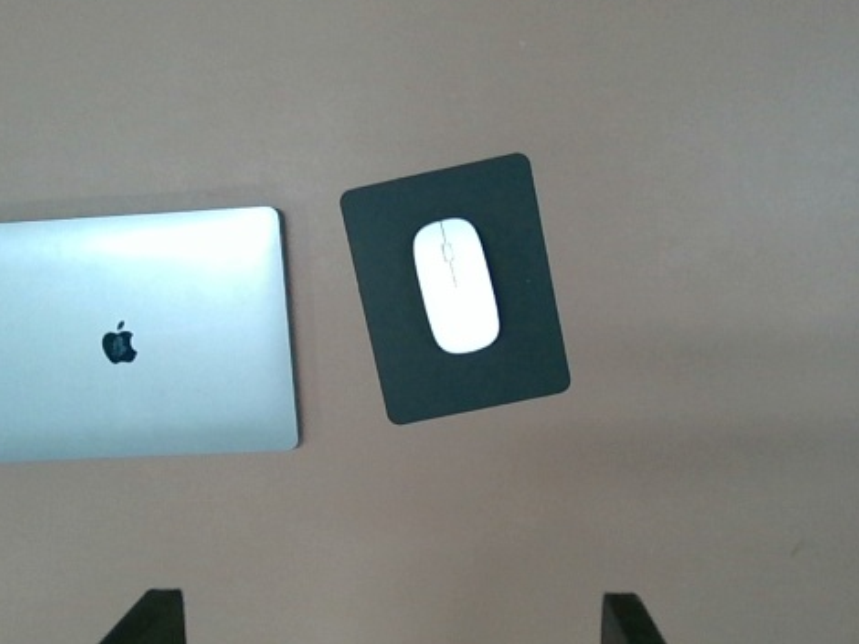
Suppose a calibration error shifted a marker from the white mouse at [450, 251] to the silver laptop at [112, 335]. In which direction is the shift, left or right? left
Would the claim that the white mouse at [450, 251] is smaller than the silver laptop at [112, 335] be incorrect for the real objects? no
In the camera's view, which way would the white mouse at [450, 251] need to slide to line up with the silver laptop at [112, 335]: left or right? left
If you wanted to hide one of these under the other, which would go on top, the white mouse at [450, 251] or the silver laptop at [112, 335]? the silver laptop
